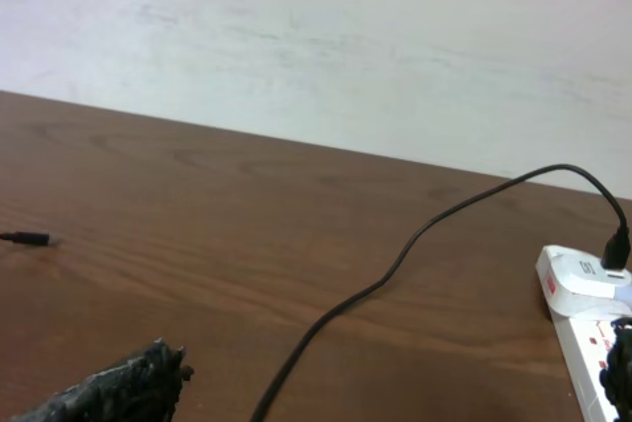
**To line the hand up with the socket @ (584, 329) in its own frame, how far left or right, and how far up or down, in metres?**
Shift 0.148 metres to the right and 0.131 metres down.

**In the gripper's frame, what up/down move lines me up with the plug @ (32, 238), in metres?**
The up/down move of the end effector in its own frame that lines it up with the plug @ (32, 238) is 0.097 metres down.

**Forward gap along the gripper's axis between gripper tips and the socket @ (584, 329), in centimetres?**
Approximately 18.3 centimetres.

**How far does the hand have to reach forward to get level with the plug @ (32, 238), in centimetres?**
Approx. 26.0 centimetres.

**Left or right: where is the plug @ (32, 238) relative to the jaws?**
Left!

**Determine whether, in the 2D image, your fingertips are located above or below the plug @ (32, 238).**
The fingertips appear below the plug @ (32, 238) in the 2D image.

